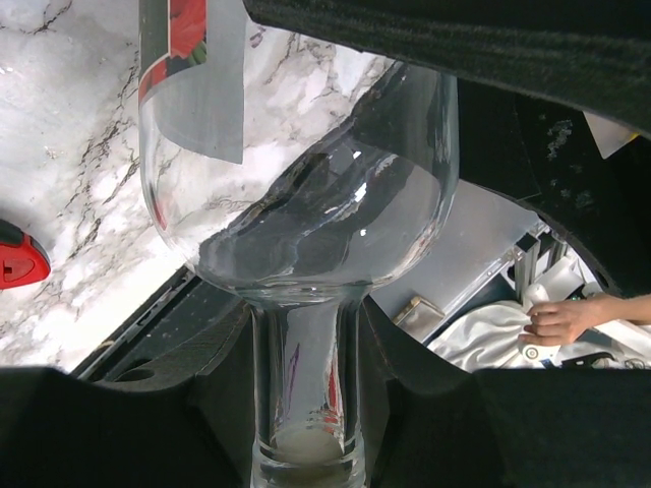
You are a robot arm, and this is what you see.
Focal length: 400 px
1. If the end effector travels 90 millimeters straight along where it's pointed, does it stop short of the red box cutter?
No.
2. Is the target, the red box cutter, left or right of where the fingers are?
Left, I think.
